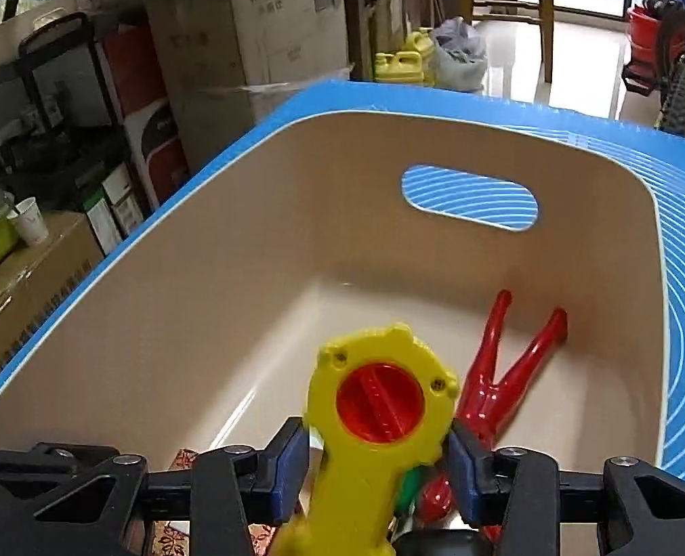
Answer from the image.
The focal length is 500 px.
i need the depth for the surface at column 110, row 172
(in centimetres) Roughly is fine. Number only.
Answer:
105
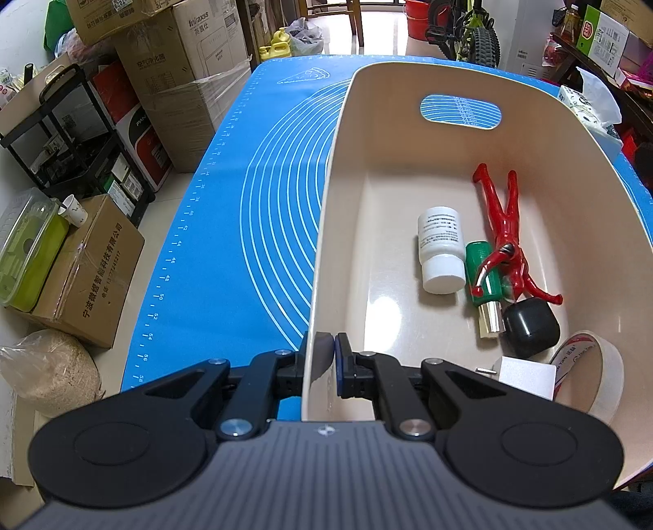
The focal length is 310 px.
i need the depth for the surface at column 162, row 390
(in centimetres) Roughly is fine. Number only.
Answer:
7
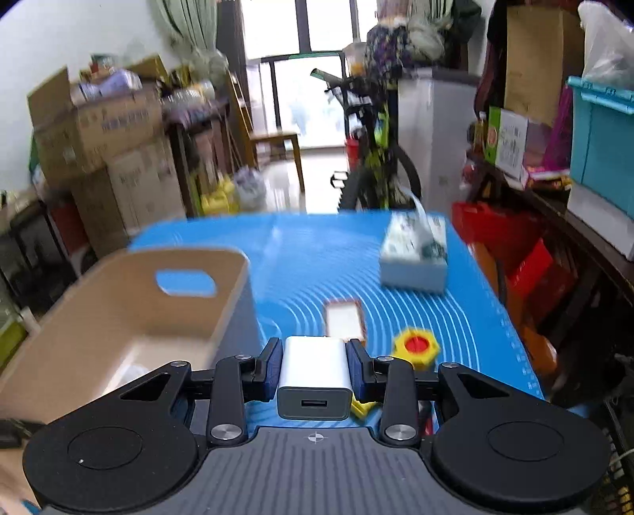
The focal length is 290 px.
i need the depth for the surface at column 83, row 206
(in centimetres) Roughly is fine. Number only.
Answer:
82
